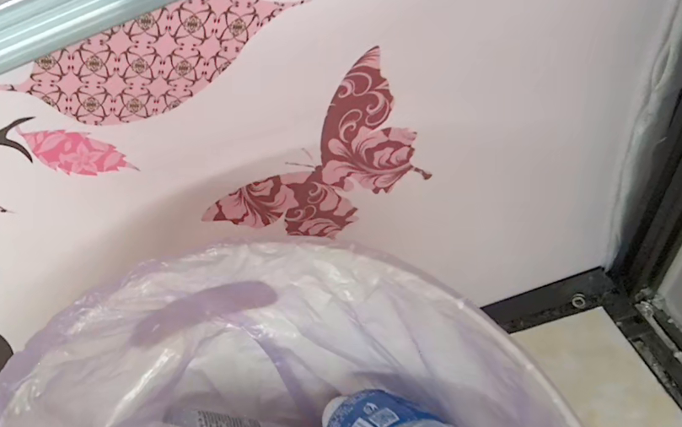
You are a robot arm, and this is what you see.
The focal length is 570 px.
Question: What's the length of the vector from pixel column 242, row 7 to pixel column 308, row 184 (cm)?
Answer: That's roughly 16.1 centimeters.

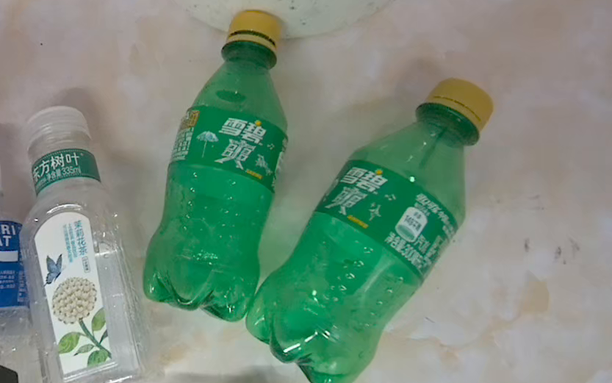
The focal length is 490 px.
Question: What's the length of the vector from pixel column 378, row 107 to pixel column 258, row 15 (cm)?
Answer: That's roughly 8.9 centimeters.

